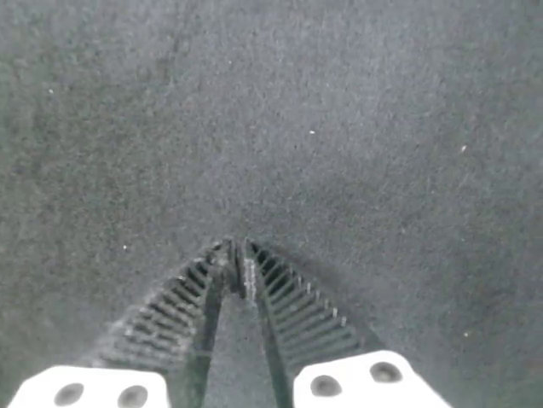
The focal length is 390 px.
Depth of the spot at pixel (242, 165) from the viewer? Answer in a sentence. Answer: Relative to the camera, the spot at pixel (242, 165) sits at a depth of 4.8 in.
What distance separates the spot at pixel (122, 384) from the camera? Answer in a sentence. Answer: From the viewpoint of this photo, the spot at pixel (122, 384) is 2.7 in away.
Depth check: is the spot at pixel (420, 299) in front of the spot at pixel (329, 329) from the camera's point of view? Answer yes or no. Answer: No
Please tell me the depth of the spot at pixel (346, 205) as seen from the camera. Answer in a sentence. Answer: Relative to the camera, the spot at pixel (346, 205) sits at a depth of 5.0 in.
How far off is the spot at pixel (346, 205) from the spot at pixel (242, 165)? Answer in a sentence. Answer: The distance from the spot at pixel (242, 165) to the spot at pixel (346, 205) is 1.4 in.
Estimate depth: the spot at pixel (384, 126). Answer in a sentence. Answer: The distance between the lens and the spot at pixel (384, 126) is 4.8 in.
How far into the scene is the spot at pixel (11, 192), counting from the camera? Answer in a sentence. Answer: By my estimate, the spot at pixel (11, 192) is 4.8 in from the camera.
